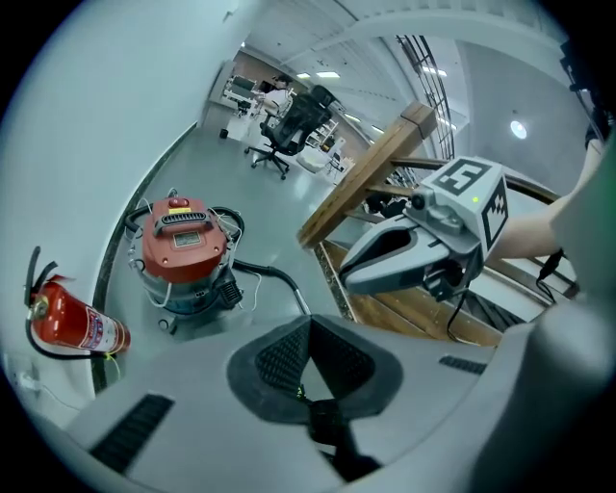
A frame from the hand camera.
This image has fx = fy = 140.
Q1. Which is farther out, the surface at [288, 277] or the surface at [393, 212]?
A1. The surface at [393, 212] is further away.

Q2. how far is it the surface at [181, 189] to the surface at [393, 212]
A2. It's about 330.0cm.

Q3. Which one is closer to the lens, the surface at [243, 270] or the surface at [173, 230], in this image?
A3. The surface at [173, 230] is closer.

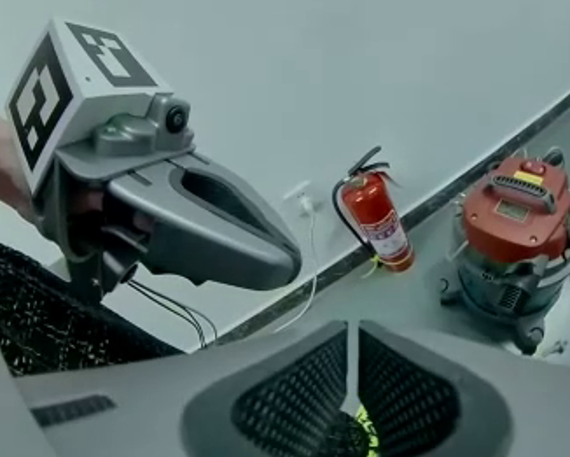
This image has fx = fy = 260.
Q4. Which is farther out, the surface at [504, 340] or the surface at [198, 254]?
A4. The surface at [504, 340] is further away.

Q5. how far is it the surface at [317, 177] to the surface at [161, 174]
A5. It's about 63.7cm.

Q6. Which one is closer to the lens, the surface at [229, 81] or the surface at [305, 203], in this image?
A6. The surface at [229, 81] is closer.

